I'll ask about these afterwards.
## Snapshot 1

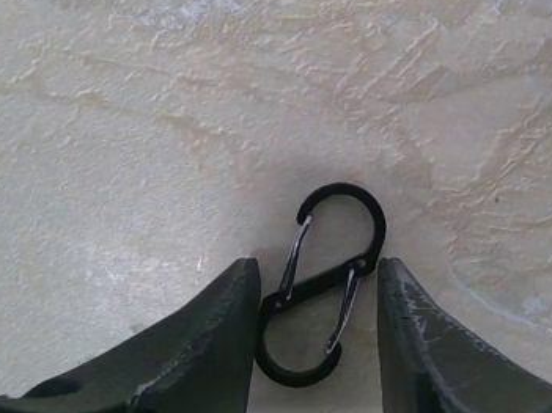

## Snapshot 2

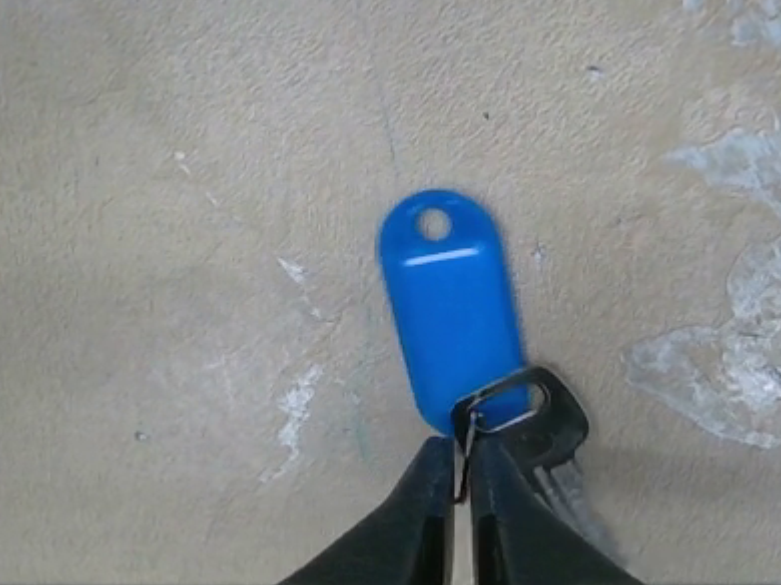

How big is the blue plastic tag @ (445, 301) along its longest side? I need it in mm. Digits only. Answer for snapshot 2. 37
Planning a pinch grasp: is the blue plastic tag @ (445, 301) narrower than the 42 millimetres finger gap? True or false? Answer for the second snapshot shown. True.
